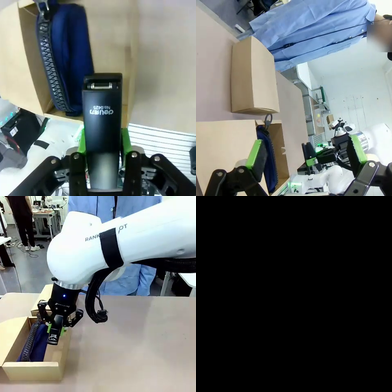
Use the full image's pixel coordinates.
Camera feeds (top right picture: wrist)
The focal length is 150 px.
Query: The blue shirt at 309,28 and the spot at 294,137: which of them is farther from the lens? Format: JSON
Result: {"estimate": "spot at 294,137"}
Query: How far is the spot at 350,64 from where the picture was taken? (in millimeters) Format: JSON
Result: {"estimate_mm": 3479}
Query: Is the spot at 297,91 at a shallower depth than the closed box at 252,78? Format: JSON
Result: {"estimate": false}
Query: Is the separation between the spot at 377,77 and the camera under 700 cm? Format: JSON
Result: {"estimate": true}
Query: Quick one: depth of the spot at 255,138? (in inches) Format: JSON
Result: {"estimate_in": 14.8}
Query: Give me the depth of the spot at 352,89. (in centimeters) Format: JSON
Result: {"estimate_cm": 369.9}
